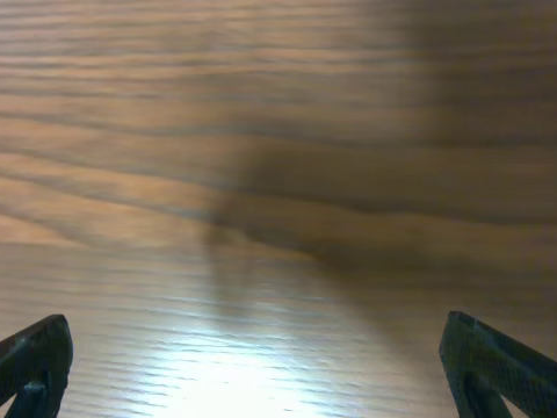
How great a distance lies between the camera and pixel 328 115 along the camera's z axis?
0.519 ft

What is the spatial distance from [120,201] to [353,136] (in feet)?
0.343

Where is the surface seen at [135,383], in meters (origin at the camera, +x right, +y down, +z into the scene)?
(-0.060, 0.073, 0.154)

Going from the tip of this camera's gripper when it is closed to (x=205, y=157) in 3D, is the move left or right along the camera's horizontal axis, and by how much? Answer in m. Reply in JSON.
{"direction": "left", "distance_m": 0.025}

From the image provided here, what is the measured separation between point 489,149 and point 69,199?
0.179 m

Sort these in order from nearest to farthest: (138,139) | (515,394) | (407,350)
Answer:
(515,394) → (407,350) → (138,139)

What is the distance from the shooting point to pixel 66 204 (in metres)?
0.166

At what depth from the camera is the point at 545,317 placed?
142mm

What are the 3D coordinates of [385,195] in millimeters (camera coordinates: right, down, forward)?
(42, -5, 152)

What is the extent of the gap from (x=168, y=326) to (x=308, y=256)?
0.065 meters

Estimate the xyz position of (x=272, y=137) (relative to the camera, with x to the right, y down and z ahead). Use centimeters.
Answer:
(-0.3, -3.0, 15.9)

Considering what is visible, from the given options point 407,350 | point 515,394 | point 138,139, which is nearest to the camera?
point 515,394

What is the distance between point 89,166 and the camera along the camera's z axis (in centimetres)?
16.7

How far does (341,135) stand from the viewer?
15.7 centimetres

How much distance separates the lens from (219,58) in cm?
16.6

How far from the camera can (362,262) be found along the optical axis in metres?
0.150

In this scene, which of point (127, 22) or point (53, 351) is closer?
point (53, 351)

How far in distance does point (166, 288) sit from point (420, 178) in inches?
4.44

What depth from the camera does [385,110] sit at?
0.512ft

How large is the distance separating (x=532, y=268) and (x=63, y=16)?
0.766ft

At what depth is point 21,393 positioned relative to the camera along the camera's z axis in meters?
0.078

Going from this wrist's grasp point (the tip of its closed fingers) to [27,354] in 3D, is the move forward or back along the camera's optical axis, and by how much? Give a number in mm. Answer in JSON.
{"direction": "back", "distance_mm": 20}

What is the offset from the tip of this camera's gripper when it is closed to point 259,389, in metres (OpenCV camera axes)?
(-0.001, 0.037, 0.054)

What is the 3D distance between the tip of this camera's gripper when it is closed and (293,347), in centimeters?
5.9

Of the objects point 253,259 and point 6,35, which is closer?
point 253,259

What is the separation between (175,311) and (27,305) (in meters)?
0.071

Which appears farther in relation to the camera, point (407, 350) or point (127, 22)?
point (127, 22)
